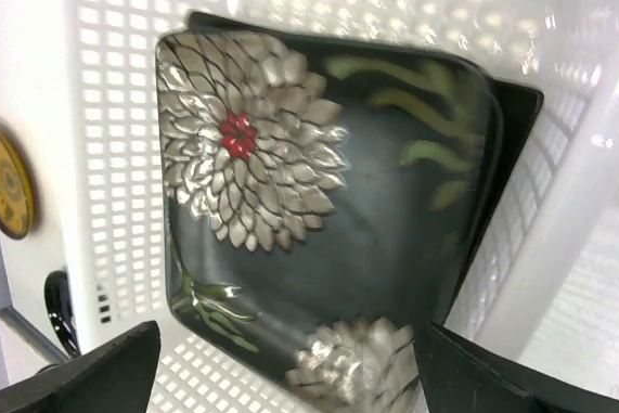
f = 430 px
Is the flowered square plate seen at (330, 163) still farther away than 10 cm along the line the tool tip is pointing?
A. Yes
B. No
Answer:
B. No
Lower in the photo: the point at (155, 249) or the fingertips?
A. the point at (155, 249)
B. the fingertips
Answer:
B. the fingertips
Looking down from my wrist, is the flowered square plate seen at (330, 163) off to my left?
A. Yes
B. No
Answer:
B. No
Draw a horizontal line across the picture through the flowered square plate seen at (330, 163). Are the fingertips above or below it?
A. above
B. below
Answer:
B. below
